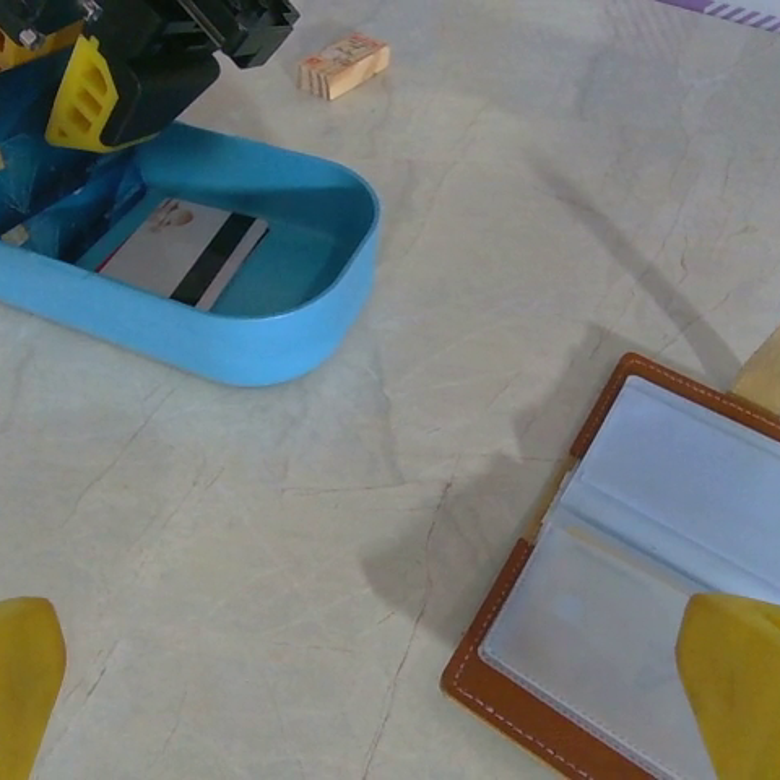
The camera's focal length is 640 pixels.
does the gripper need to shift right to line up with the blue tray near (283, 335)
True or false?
false
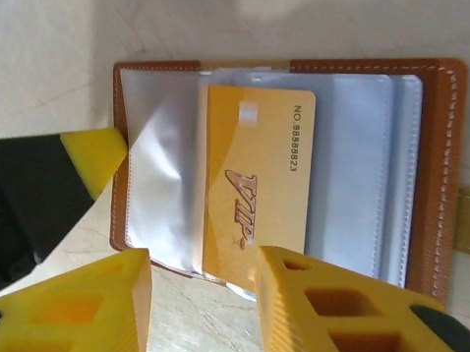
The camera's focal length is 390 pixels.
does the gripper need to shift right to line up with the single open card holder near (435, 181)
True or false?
true
